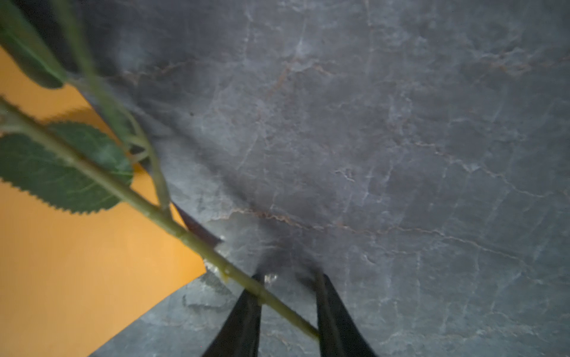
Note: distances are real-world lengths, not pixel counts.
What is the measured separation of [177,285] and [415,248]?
0.114m

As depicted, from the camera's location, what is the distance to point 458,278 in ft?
0.330

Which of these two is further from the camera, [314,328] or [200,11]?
[314,328]

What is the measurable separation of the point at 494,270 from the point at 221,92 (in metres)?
0.152

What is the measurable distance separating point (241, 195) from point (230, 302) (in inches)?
2.03

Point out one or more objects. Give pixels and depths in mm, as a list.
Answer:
- rose stem (147, 210): 79 mm

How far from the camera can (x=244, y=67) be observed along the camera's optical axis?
76mm

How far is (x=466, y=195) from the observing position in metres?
0.092

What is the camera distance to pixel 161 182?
3.30 inches

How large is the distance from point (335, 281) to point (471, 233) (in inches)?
2.69

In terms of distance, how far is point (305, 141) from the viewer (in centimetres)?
8.3

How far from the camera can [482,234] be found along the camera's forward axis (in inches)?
3.78

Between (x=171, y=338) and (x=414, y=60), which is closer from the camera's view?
(x=414, y=60)

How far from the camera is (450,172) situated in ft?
0.292

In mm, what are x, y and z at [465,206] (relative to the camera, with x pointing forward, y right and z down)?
(93, 82, 15)

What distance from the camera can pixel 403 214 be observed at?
0.092 m

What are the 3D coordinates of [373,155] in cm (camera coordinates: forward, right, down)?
(8.6, 3.7, -0.7)
